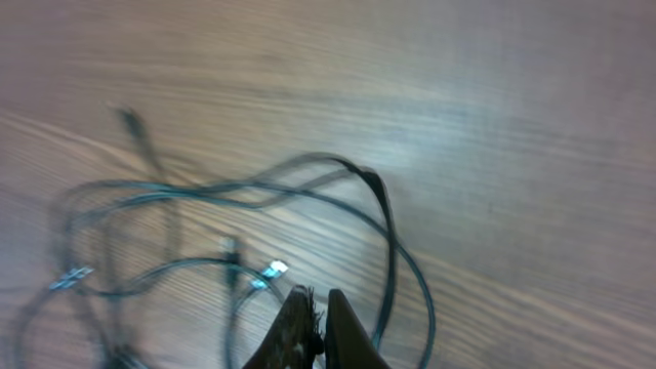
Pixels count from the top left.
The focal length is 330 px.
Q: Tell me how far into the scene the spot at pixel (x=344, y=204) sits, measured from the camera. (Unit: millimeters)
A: Approximately 278 millimeters.
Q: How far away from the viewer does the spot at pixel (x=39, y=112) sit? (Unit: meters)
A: It's about 0.343 meters away.
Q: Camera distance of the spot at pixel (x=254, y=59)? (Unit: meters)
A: It's about 0.297 meters away.
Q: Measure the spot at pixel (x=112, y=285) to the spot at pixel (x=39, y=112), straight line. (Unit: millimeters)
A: Best guess: 197 millimeters.
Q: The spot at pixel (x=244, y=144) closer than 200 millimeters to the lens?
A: nope
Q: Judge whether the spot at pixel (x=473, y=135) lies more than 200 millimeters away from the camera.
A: yep
